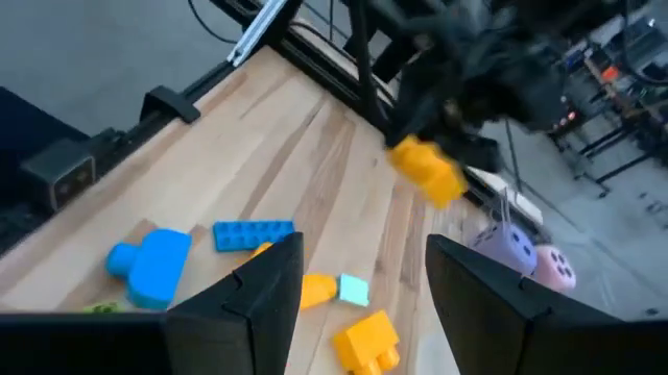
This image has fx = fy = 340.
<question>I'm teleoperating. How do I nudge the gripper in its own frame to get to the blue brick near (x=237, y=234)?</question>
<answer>Left by 11.5 cm / down by 11.9 cm / forward by 22.8 cm.</answer>
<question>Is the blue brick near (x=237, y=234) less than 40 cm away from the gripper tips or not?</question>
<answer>Yes.</answer>
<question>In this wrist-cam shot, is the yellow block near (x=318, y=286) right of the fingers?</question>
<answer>No.</answer>
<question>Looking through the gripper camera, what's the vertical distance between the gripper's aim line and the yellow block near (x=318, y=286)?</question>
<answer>Down by 16.9 cm.</answer>
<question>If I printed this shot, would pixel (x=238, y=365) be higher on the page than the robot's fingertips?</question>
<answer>No.</answer>
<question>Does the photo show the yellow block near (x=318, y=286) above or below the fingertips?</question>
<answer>Below.</answer>
